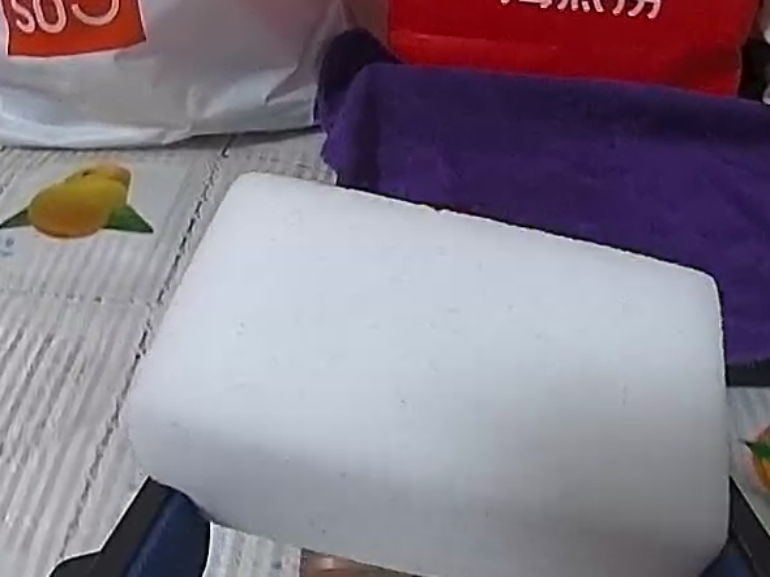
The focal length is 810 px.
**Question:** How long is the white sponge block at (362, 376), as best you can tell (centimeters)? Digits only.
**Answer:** 7.5

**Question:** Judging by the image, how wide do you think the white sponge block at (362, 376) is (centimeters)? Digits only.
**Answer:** 5.0

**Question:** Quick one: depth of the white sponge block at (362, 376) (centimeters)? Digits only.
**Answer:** 9.7

